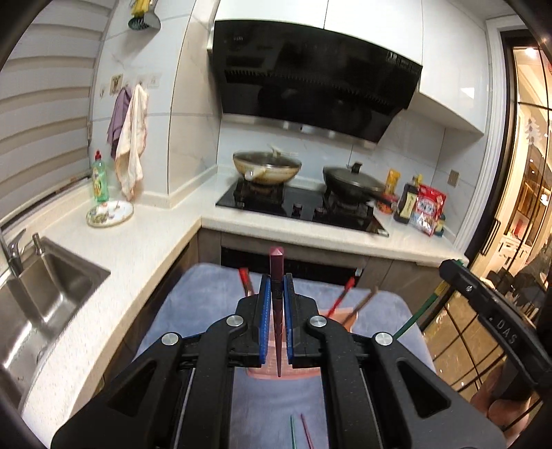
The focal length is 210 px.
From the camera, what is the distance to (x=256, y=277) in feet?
1.937

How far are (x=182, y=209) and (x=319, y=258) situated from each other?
0.560m

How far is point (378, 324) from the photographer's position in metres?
0.487

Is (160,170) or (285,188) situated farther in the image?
(285,188)

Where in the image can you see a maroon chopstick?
(276, 311)

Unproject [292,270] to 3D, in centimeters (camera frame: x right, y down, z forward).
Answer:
(6.3, 18.5, 84.0)

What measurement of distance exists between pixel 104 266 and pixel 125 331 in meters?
0.199

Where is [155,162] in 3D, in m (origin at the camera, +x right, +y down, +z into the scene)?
(-0.444, -0.226, 0.661)

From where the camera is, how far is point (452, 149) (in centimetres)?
95.5

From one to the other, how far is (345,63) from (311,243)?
74.0 centimetres

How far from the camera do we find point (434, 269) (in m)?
0.804

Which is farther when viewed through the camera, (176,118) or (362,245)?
(362,245)

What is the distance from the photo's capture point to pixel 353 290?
1.980 feet

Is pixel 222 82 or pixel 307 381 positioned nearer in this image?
pixel 307 381

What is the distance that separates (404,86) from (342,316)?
0.920m

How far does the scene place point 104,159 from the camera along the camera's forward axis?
2.119 feet

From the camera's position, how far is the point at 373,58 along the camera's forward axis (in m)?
0.590

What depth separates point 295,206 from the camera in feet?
2.836
